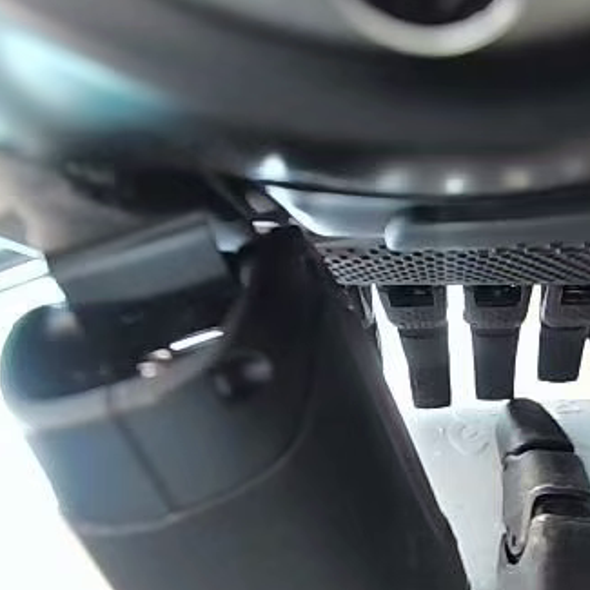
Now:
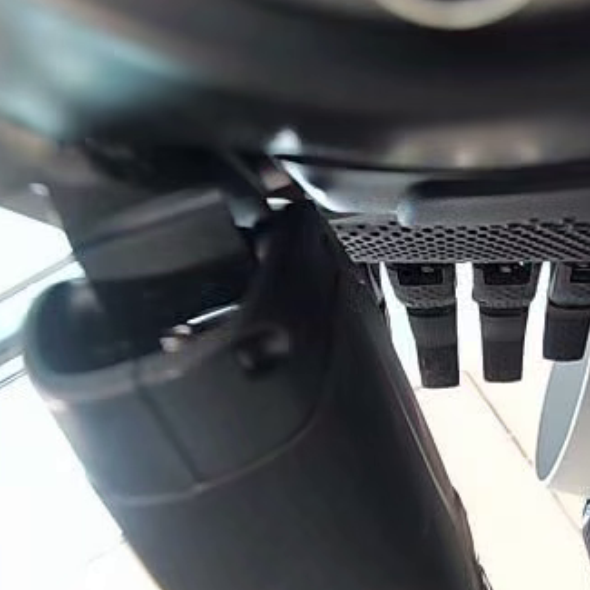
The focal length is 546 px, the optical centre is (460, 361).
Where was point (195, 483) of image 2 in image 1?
on the gripper
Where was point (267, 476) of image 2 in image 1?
on the gripper
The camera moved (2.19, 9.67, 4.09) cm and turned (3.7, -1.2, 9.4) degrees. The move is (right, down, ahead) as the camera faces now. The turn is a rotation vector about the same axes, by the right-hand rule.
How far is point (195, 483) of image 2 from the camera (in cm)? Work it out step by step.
Same point in image 1: it moves with the camera, so can't triangulate
Depth by eye ≈ 5.5 cm
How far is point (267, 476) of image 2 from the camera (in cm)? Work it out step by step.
Same point in image 1: it moves with the camera, so can't triangulate
Depth by eye ≈ 5.6 cm
